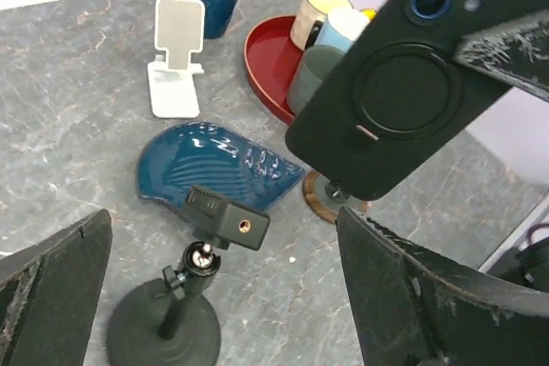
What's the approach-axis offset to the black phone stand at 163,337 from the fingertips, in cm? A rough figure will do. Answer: 4
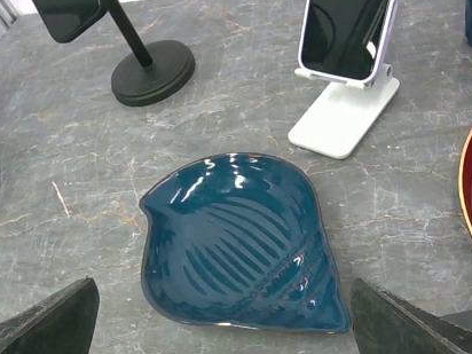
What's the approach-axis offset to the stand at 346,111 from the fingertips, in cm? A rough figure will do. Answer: 28
